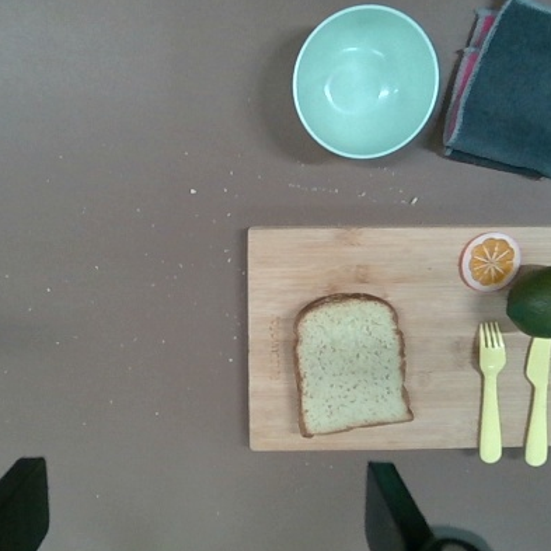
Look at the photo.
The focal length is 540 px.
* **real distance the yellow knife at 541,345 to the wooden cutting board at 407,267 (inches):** 6.4
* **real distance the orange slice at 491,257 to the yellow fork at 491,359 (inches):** 4.1
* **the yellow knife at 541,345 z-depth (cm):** 54.2
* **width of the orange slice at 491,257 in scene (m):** 0.055
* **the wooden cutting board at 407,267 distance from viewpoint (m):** 0.524
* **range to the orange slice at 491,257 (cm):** 51.7
